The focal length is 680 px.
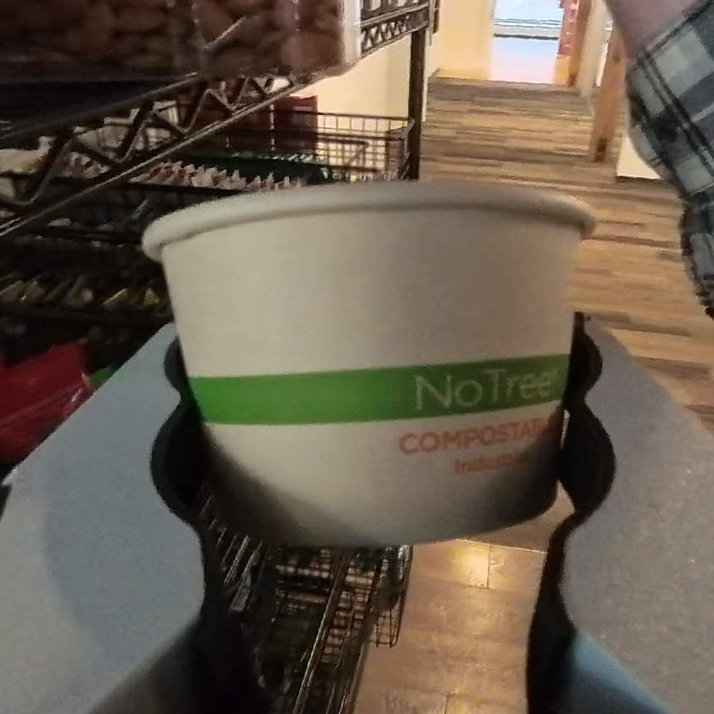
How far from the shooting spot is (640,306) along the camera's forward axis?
10.733 ft

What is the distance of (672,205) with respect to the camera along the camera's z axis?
4746mm

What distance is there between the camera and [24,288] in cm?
54.1

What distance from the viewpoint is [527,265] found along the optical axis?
3.35 inches

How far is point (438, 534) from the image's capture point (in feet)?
0.30

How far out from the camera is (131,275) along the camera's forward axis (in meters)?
0.57

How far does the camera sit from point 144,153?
0.29 m

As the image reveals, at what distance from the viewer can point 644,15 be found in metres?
0.25
